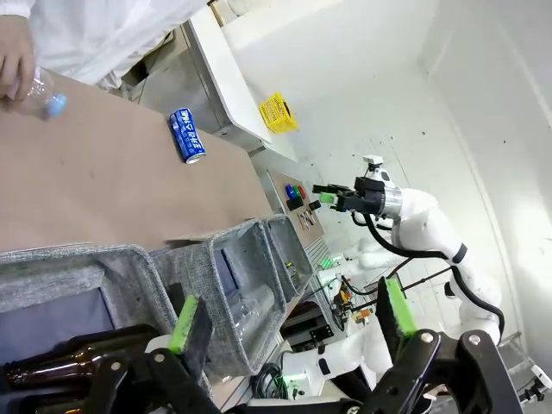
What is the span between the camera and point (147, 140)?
586 millimetres

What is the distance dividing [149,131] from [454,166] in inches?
143.98

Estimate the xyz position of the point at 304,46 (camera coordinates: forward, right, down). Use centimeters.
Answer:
(222.3, 22.1, -130.4)

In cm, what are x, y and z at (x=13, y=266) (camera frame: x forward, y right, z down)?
(22.1, -25.3, 5.3)

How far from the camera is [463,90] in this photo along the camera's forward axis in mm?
2656

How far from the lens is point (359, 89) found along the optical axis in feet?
11.735

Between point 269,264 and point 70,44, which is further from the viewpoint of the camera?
point 269,264

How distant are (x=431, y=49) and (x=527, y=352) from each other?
4.107 metres

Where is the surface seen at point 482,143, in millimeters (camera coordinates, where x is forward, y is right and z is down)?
(2801, 2223, -733)

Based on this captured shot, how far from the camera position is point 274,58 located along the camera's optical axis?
2236 mm

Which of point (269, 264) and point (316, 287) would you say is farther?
point (316, 287)

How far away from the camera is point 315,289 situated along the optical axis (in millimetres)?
2103

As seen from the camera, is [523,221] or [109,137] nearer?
[109,137]

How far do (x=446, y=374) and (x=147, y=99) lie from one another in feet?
8.023

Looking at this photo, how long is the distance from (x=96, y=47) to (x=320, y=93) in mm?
3186

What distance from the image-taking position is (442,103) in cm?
331.7

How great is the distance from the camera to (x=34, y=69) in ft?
0.886

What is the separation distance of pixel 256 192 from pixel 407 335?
1021 millimetres

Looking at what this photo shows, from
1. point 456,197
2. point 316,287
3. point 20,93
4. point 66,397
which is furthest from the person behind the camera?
point 456,197

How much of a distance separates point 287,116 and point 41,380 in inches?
96.15

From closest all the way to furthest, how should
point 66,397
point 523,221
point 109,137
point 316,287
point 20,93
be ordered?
point 66,397, point 20,93, point 109,137, point 316,287, point 523,221

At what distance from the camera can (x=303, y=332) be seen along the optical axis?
7.096 ft

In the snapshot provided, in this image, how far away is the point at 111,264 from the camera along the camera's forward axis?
1.135ft
